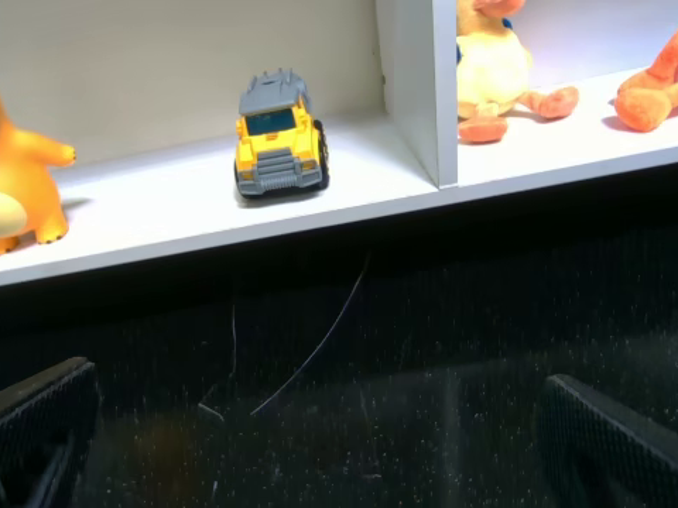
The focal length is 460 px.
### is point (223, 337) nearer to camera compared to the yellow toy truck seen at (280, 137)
no

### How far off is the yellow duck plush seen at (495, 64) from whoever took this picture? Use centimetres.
The camera is 34.5 centimetres from the yellow duck plush seen at (495, 64).

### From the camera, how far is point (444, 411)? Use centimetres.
About 26.7 centimetres from the camera.

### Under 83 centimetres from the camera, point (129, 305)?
yes

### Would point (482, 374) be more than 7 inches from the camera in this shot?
yes

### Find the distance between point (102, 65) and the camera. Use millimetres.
It's 400 millimetres away.

